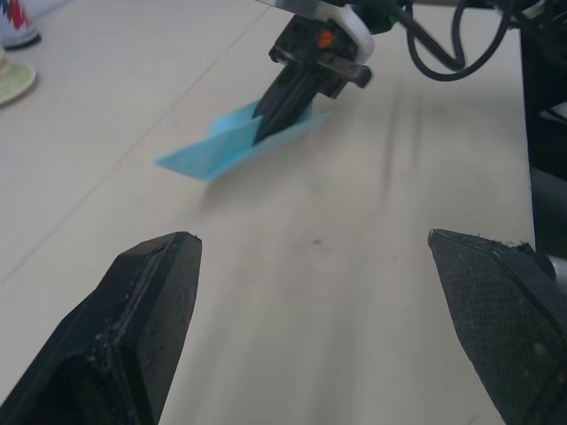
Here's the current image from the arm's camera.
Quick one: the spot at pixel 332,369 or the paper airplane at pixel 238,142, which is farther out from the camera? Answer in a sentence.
The paper airplane at pixel 238,142 is the more distant one.
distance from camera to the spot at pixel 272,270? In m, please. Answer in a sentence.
The camera is 0.258 meters from the spot at pixel 272,270.
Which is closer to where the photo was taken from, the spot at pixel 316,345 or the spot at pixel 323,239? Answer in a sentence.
Pretty sure it's the spot at pixel 316,345.
